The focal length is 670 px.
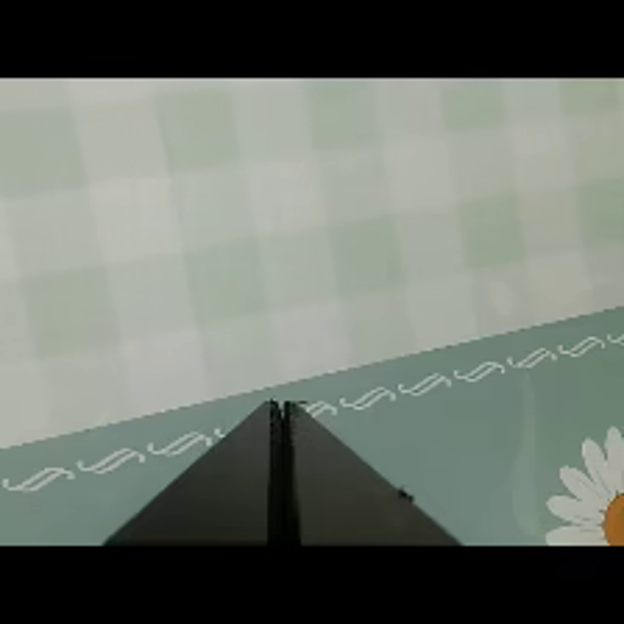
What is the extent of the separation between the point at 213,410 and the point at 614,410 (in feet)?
0.822

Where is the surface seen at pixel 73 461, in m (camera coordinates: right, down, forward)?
(-0.108, 0.069, 0.334)

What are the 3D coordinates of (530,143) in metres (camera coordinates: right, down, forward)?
(0.141, -0.106, 0.394)

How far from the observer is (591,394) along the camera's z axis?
412 mm

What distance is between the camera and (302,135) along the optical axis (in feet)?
1.170

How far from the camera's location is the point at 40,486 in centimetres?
33.1

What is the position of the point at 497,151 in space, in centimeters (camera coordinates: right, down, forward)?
(12.0, -9.9, 38.8)

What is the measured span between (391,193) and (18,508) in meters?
0.254

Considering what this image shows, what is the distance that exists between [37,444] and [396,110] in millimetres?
259

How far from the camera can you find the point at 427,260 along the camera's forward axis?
380 millimetres

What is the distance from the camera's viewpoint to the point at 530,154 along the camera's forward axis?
1.293 ft

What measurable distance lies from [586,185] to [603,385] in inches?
4.87

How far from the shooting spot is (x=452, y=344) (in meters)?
0.387

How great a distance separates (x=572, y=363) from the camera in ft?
1.338

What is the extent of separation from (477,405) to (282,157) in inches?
7.14

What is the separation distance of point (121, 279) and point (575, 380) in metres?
0.275

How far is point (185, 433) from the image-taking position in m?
0.348

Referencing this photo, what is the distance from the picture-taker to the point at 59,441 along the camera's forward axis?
0.333 m
